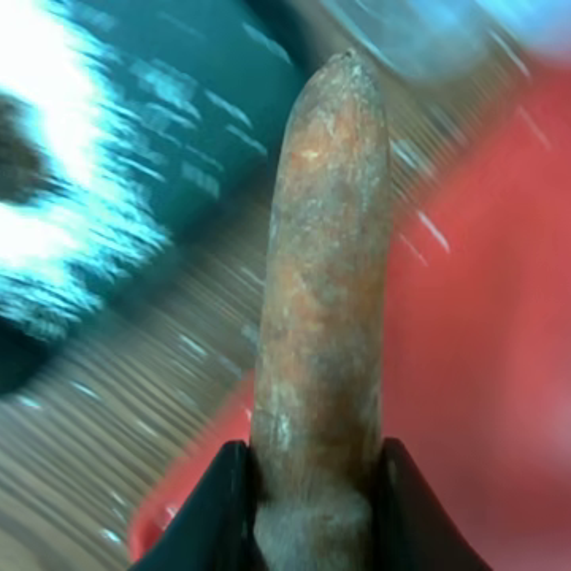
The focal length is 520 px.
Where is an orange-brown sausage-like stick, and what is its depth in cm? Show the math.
Pixel: (321, 272)
Endpoints: (263, 309), (383, 315)
Apparent size = √((383 - 263)² + (315 - 309)²) = 120 px
Physical size ≈ 2.1 cm
Distance = focal length × physical size / apparent size = 520 × 2.1 / 120 = 9.1 cm
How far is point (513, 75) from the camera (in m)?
0.207
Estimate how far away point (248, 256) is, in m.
0.227
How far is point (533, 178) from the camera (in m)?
0.220
